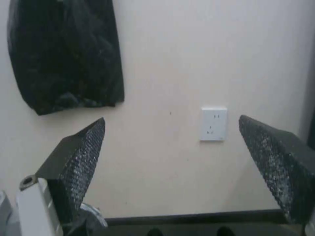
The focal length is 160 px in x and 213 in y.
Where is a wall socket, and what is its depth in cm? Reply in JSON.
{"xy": [214, 123], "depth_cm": 58.1}
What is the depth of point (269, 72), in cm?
53.6
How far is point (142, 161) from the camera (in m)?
0.61
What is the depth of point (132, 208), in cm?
66.2
